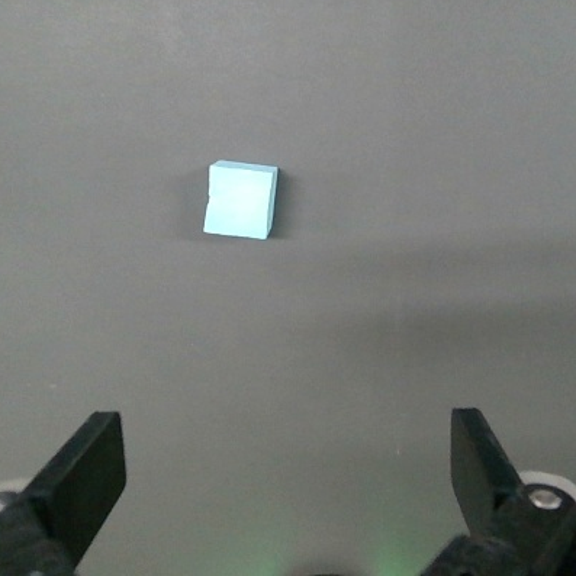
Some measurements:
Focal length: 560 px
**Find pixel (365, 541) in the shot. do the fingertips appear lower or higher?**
higher

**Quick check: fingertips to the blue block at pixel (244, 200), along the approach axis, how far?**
35 cm

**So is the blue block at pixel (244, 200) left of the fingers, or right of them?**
left

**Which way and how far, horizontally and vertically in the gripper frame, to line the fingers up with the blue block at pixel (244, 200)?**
6 cm left; 6 cm up

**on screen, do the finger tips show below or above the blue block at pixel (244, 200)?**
below

